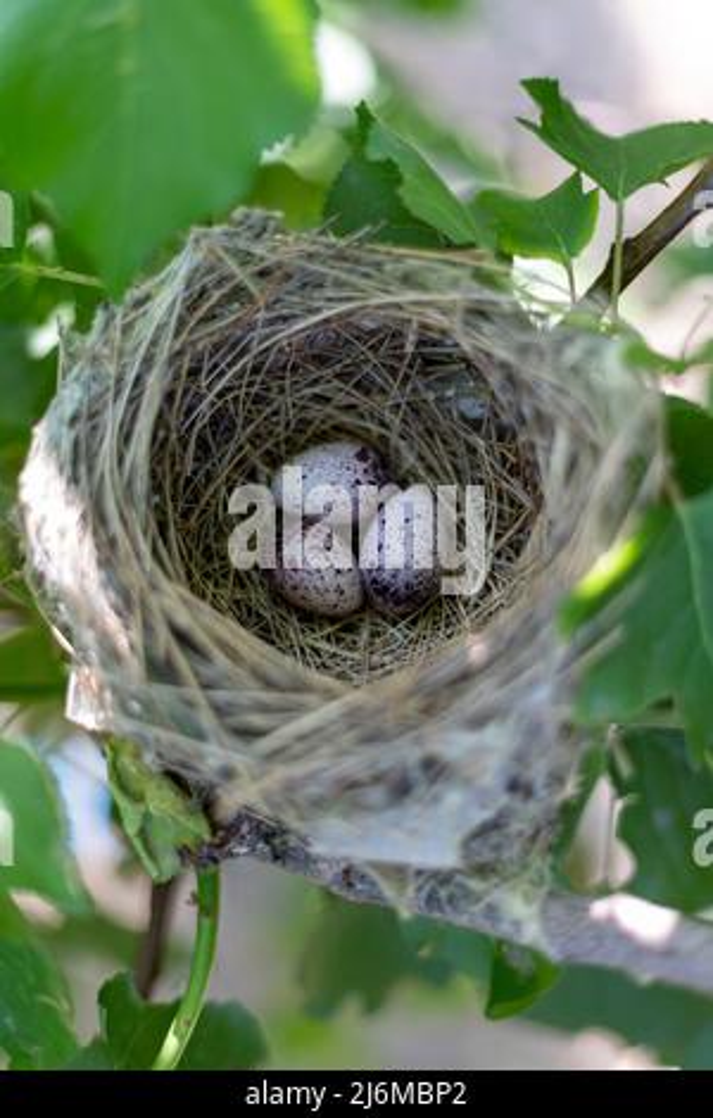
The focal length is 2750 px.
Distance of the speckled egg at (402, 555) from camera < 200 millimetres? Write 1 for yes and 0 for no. 0
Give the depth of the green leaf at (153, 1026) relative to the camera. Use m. around 0.404 metres
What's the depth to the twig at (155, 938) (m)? around 0.454 metres
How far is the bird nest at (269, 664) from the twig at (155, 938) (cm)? around 9.5 centimetres
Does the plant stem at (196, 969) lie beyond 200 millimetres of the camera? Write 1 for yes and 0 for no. 1
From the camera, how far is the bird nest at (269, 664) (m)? around 0.375 metres
